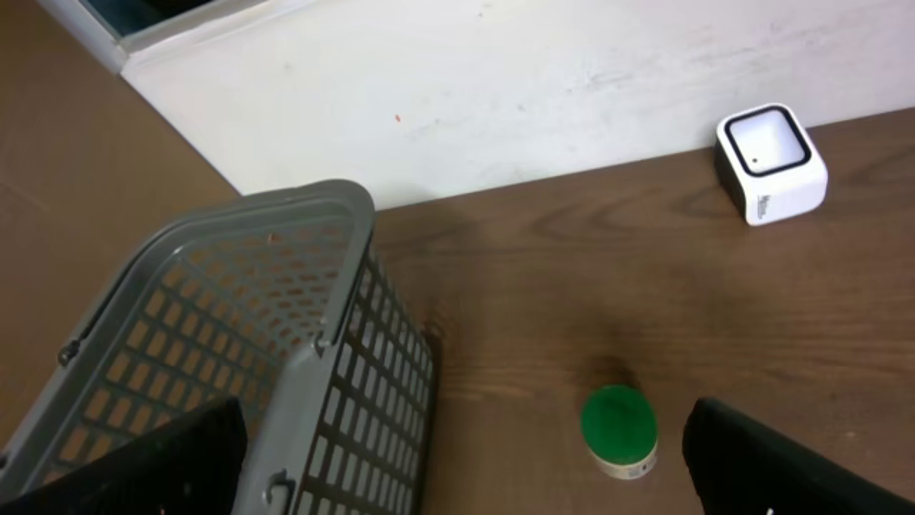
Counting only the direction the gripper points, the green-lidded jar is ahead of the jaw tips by 0.241 metres.
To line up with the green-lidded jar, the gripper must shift right.
